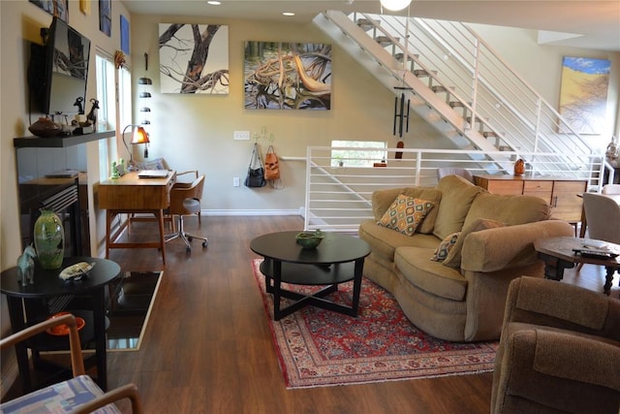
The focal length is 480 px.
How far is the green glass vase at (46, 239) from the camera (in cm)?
253.3
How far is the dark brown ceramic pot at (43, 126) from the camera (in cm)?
274.4
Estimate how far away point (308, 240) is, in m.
3.494
